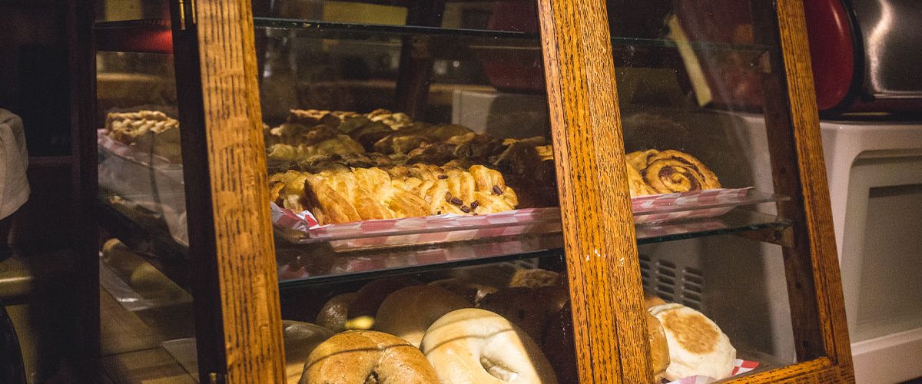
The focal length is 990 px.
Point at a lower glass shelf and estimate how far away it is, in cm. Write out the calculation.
Position in the image: (414, 258)
Opposite edges: (115, 236), (784, 236)
Size in pixels = 784 - 115 = 669 px
True size ≈ 57.9 cm
Depth = focal length × true size / size in pixels = 990 × 57.9 / 669 = 85.7 cm
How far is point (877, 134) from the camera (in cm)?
113.6
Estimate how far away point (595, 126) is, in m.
0.852
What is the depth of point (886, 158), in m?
1.178
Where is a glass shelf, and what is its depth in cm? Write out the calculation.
Position in the image: (379, 31)
Opposite edges: (94, 27), (771, 50)
Size in pixels = √((771 - 94)² + (50 - 27)²) = 677 px
True size ≈ 62.8 cm
Depth = focal length × true size / size in pixels = 990 × 62.8 / 677 = 91.8 cm
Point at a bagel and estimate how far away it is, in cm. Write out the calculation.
Position in the image: (415, 310)
Opposite edges: (374, 325), (461, 296)
Size in pixels = √((461 - 374)² + (325 - 296)²) = 92 px
True size ≈ 9.0 cm
Depth = focal length × true size / size in pixels = 990 × 9.0 / 92 = 96.8 cm
